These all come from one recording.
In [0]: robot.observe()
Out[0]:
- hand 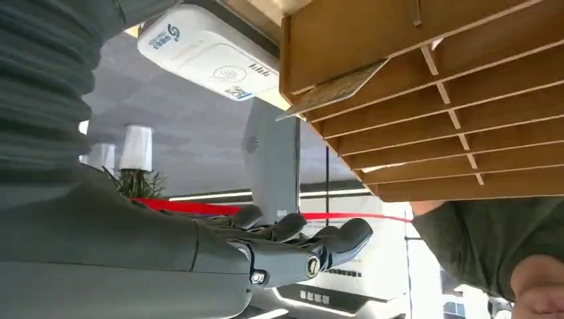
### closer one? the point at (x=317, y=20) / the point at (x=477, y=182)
The point at (x=317, y=20).

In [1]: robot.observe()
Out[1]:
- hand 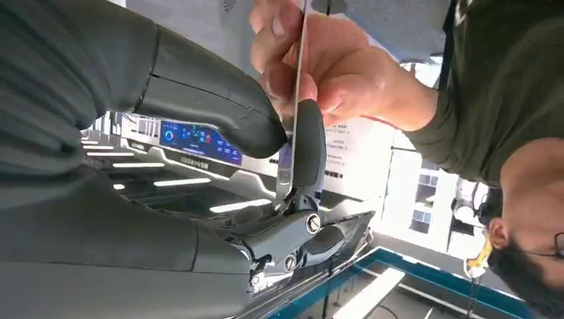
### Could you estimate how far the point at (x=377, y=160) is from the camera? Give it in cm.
463.3 cm.

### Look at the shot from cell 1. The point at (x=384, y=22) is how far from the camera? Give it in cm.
246.6 cm.

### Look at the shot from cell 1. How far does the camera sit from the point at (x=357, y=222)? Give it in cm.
319.9 cm.

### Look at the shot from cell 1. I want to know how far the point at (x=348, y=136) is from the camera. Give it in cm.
472.8 cm.

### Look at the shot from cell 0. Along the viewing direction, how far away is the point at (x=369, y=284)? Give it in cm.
439.4 cm.

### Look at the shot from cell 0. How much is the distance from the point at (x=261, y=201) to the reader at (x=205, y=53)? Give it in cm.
115.3 cm.

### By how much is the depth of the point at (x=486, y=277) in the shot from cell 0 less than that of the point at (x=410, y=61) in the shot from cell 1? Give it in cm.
276.1 cm.

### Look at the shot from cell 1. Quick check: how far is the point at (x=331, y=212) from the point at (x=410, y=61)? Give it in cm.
252.7 cm.

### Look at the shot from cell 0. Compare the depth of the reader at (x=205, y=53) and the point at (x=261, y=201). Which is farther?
The point at (x=261, y=201).

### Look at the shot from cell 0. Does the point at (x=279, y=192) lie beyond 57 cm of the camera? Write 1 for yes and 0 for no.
1

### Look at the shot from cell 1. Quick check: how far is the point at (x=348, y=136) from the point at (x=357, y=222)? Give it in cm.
189.3 cm.

